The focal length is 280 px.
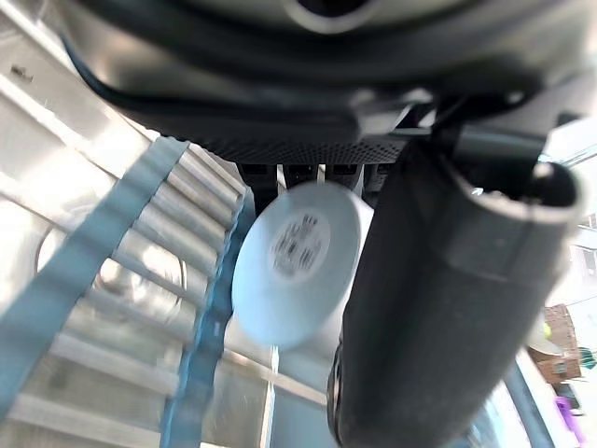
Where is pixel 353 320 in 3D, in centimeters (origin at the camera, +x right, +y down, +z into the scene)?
(1.0, 1.9, 6.6)

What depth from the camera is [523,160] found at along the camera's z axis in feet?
0.155

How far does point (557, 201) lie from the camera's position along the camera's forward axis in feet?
0.147

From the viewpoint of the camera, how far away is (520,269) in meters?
0.042

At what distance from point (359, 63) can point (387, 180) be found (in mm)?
25

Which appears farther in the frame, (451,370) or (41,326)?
(41,326)

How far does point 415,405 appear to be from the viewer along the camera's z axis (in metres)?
0.057

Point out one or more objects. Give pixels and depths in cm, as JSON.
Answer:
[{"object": "grey printed label", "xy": [300, 245], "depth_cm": 10.0}]

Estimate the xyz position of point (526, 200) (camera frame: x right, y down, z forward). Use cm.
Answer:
(3.7, -0.7, 4.8)

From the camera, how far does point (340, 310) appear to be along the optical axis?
8.3 centimetres

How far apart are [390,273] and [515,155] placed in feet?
0.096

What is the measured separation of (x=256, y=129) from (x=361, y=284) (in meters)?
0.041

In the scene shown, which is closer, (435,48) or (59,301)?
(435,48)

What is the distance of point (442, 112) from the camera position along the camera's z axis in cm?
5.0

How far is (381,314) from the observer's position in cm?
5.6

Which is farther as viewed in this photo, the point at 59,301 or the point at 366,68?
the point at 59,301

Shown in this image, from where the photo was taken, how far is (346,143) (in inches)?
2.66
